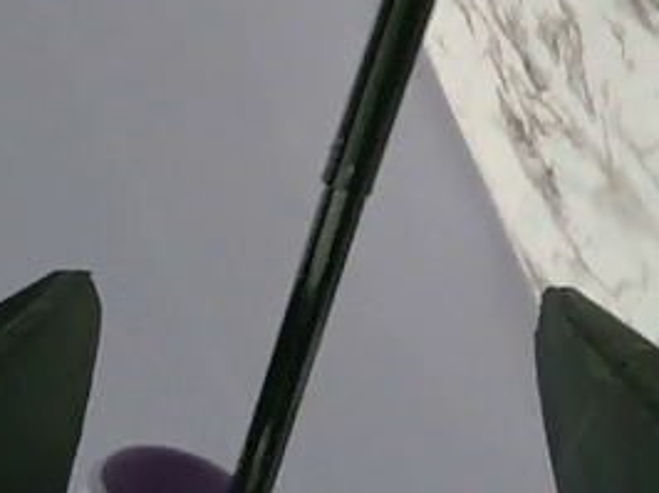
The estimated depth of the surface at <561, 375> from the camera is 13.7 cm.
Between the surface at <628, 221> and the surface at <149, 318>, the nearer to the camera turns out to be the surface at <628, 221>.
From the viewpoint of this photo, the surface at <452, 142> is 74.5 cm away.
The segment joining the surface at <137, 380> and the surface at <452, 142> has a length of 29.3 cm.
